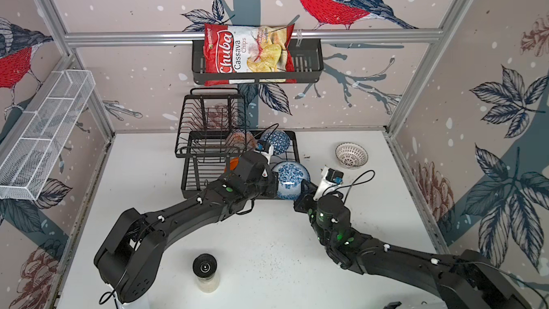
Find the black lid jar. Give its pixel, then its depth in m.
(204, 265), 0.761 m
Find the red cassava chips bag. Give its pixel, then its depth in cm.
(265, 62), 90.6 cm
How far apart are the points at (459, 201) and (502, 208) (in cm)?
15.0
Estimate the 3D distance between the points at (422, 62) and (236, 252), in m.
0.914
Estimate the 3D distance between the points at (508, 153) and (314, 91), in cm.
62.2
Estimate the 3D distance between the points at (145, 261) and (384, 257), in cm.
43.9
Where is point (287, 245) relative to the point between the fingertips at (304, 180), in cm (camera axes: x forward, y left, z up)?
5.9, 4.1, -20.5
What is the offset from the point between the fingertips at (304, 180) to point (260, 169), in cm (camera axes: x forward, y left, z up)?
-17.3, 14.2, 4.0
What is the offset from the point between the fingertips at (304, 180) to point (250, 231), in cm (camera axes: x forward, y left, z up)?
9.4, 15.1, -17.1
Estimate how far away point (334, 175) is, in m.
0.726
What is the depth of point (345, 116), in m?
1.254
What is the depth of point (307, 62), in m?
0.975
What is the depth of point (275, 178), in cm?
76.8
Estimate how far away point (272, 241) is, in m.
0.928
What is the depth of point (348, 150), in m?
1.135
